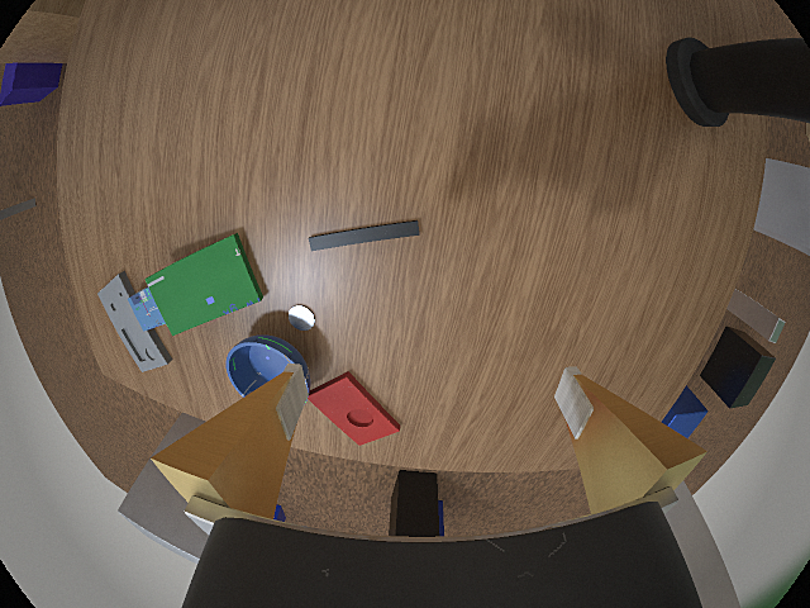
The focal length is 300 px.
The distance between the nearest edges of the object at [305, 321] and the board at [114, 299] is 19 cm.
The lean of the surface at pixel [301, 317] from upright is 90°.
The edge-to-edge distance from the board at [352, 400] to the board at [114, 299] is 18 cm.
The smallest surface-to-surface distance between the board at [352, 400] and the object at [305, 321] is 5 cm.
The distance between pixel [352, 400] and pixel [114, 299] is 32 cm.
